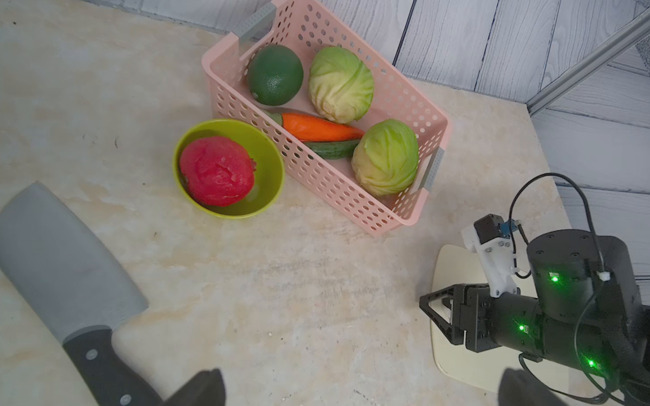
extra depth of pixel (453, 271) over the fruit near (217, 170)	0.14 metres
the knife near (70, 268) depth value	0.30 metres
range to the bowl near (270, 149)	0.36 metres
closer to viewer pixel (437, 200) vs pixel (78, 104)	Pixel (78, 104)
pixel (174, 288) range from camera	0.32 metres
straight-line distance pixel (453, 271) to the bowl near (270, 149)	0.32 metres
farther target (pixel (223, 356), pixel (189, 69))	Pixel (189, 69)
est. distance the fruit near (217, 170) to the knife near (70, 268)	0.15 metres
